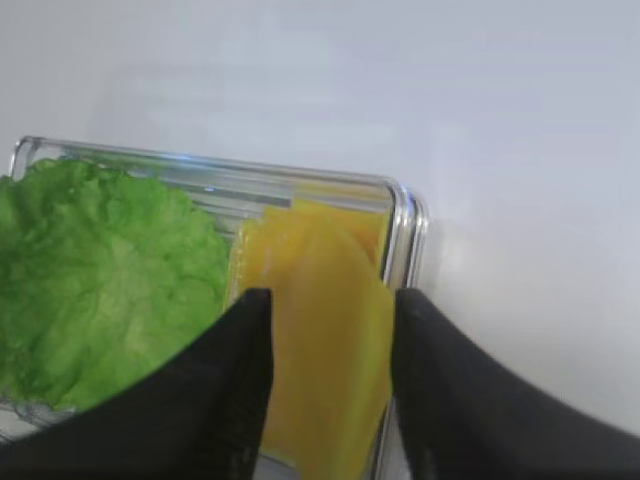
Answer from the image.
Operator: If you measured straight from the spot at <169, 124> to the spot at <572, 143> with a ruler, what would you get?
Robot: About 0.212 meters.
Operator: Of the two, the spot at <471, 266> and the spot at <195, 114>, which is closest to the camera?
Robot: The closer one is the spot at <471, 266>.
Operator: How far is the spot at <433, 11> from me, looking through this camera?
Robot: It's roughly 0.239 meters from the lens.
